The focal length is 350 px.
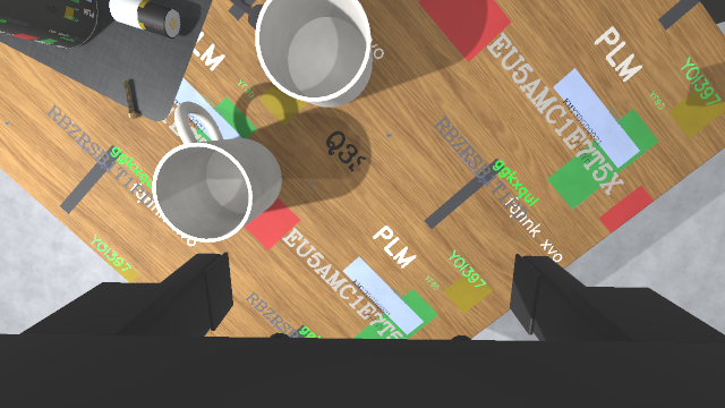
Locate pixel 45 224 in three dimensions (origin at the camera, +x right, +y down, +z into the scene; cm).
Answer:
(-108.1, 7.2, 119.2)

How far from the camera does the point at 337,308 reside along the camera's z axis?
39.3 centimetres

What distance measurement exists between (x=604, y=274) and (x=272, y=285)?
3.886ft

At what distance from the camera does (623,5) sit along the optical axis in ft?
1.030

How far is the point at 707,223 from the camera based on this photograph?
1.099m

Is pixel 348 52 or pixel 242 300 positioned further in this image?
pixel 242 300

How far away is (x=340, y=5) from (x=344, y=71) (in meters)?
0.063

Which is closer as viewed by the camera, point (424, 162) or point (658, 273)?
point (424, 162)

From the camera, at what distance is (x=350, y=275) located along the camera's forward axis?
15.08 inches

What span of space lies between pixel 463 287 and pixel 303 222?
0.188 metres

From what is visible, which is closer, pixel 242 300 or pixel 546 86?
pixel 546 86

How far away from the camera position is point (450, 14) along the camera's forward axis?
1.054ft

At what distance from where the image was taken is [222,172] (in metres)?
0.359

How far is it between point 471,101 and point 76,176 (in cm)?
41.6

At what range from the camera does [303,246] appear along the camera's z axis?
378 millimetres

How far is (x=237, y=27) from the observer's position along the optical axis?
0.331 meters

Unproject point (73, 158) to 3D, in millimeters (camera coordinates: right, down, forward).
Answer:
(-304, -48, 366)

